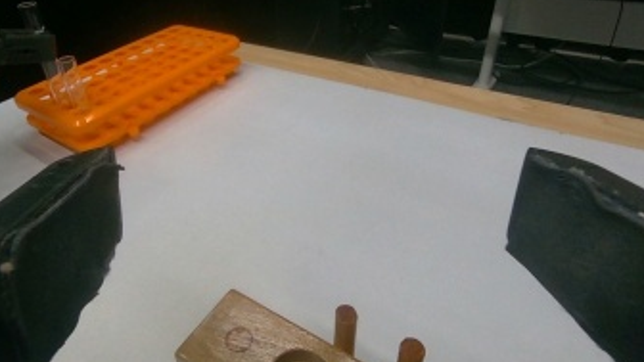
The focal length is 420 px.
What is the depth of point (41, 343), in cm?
6.3
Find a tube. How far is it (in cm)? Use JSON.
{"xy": [68, 77], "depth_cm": 39.3}
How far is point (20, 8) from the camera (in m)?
0.355
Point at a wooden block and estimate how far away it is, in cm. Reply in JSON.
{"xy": [244, 341], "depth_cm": 15.7}
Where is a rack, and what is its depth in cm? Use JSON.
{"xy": [138, 71], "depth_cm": 47.0}
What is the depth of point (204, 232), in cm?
32.3
